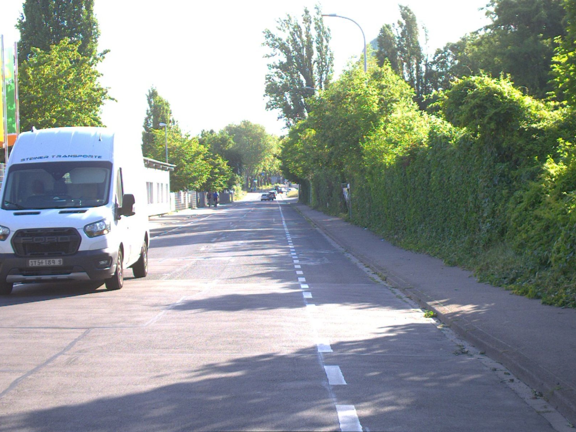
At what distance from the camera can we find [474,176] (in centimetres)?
2501

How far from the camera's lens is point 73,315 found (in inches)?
633

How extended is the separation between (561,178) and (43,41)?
39.6 m

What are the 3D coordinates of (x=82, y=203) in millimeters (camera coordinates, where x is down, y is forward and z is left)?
(-206, 20468, 3404)

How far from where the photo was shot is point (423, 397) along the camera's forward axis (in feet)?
31.0

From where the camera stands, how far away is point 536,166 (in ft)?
72.7

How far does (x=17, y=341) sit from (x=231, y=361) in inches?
119

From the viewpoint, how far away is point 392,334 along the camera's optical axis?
13.7 meters

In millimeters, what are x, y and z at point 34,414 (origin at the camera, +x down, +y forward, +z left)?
(1423, 8914, 1832)

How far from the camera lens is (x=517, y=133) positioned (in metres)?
22.8

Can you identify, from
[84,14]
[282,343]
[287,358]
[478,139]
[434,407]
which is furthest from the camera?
[84,14]

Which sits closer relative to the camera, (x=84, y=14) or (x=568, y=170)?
(x=568, y=170)

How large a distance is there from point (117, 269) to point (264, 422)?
1120 centimetres

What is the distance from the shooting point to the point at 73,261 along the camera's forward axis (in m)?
19.3

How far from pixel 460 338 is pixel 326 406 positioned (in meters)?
4.66

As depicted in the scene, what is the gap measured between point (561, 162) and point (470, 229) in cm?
397

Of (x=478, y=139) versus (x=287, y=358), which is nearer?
(x=287, y=358)

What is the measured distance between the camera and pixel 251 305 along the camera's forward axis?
17277mm

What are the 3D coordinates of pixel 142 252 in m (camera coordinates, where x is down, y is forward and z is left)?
(0.61, 20.62, 2.44)

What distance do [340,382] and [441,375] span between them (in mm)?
948

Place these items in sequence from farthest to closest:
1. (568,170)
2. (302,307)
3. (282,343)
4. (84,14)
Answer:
1. (84,14)
2. (568,170)
3. (302,307)
4. (282,343)

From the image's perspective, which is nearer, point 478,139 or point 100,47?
point 478,139

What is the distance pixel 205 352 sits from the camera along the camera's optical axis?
12247 mm
